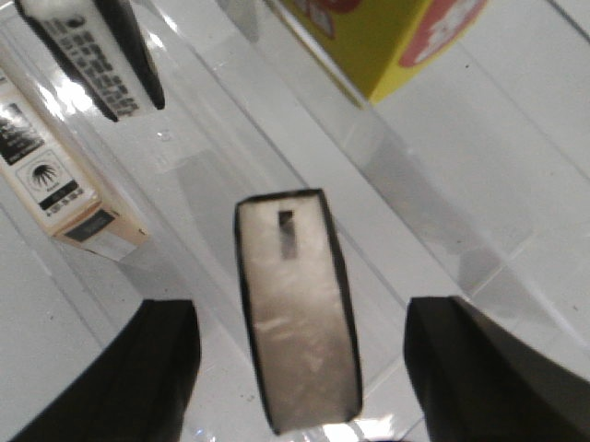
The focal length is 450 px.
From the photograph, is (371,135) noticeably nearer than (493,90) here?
Yes

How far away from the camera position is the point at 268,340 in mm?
99

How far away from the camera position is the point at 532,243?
27.3cm

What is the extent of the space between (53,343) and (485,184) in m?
0.258

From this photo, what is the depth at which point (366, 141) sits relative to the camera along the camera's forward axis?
0.142 meters

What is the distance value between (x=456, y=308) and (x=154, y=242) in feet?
0.601

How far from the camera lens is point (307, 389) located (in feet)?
0.323

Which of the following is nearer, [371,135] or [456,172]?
[371,135]

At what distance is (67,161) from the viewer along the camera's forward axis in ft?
0.544

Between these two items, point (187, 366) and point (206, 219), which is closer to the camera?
point (187, 366)

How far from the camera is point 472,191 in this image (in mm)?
278

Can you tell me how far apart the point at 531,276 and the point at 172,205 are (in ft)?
0.695

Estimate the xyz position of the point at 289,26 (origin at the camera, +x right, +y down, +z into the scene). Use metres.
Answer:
(-0.001, -0.050, 0.125)

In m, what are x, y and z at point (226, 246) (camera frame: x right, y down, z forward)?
(-0.037, 0.020, 0.253)

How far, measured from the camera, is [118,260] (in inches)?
9.43

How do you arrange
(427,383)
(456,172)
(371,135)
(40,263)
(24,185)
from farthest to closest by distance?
(456,172) > (40,263) > (24,185) > (371,135) > (427,383)

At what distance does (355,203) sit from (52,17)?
0.606 ft

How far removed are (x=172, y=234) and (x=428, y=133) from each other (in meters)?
0.165

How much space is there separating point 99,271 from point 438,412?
20.2 centimetres

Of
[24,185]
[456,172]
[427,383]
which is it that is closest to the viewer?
[427,383]

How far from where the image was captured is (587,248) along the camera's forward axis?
27.6 centimetres

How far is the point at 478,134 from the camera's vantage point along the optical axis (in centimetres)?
28.5

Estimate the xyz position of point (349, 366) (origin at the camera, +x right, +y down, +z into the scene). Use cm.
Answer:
(1.3, 3.4, 10.0)
